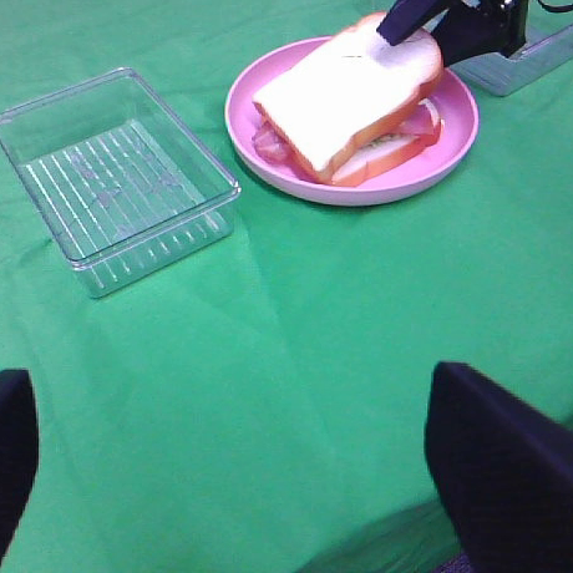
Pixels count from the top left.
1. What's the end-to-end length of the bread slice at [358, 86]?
It's about 133 mm long.
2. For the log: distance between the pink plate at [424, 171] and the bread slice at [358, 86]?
About 88 mm.
